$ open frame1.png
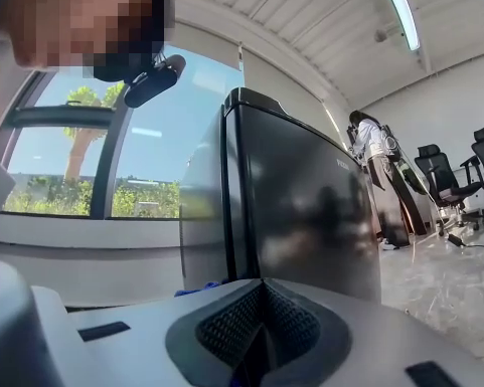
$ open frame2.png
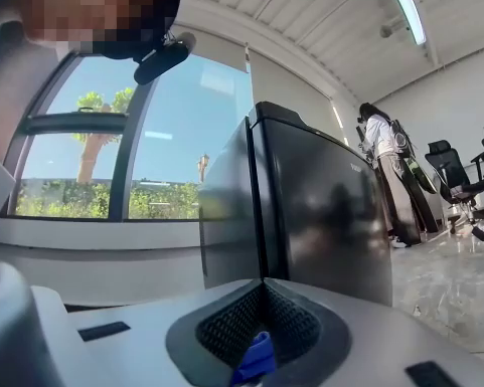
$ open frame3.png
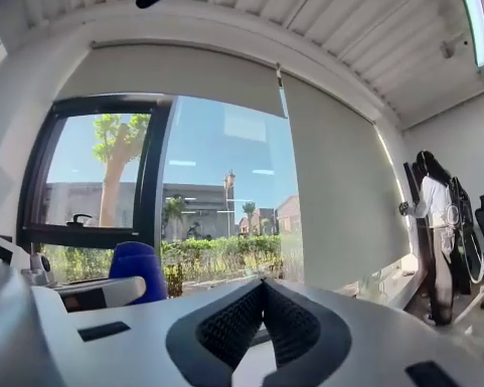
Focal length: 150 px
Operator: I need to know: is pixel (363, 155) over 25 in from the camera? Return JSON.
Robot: {"value": true}
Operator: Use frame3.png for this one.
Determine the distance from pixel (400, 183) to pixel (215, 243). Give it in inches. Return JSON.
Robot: {"value_in": 96.6}
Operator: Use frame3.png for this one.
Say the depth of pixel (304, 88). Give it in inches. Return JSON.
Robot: {"value_in": 51.8}
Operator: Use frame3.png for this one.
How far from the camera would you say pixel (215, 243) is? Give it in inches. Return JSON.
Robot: {"value_in": 32.9}
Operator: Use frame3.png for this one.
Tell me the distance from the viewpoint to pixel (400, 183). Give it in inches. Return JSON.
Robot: {"value_in": 57.9}
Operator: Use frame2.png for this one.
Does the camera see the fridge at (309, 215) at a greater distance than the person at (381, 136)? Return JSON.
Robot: {"value": false}
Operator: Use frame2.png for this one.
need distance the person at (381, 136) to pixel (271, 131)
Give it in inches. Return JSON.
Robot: {"value_in": 70.4}
